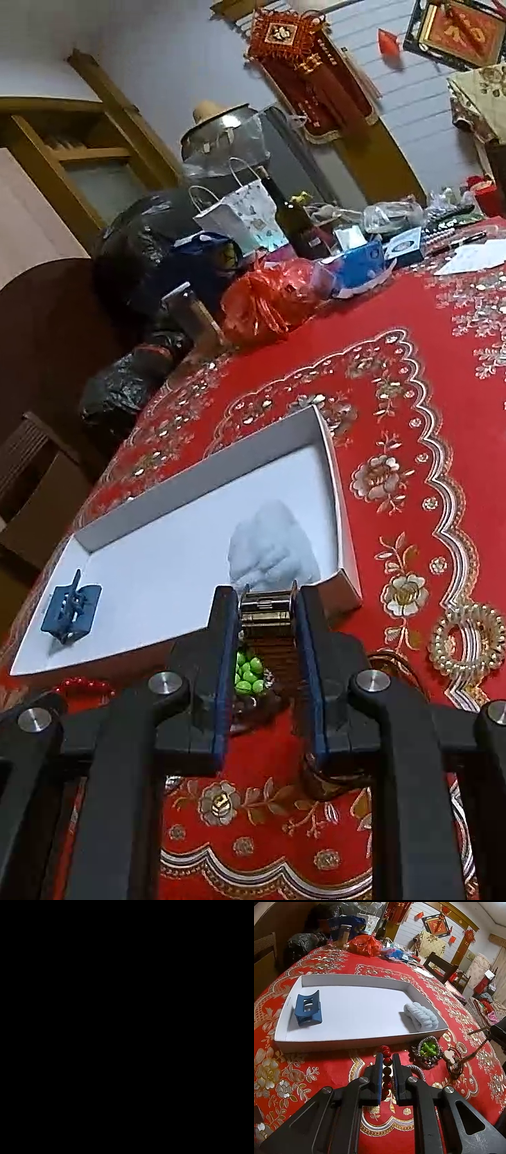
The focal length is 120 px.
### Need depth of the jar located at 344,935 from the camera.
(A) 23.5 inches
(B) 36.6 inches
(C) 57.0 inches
(A)

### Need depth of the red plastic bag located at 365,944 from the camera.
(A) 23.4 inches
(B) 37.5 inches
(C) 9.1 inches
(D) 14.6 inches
(A)

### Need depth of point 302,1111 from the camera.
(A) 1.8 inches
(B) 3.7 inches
(A)

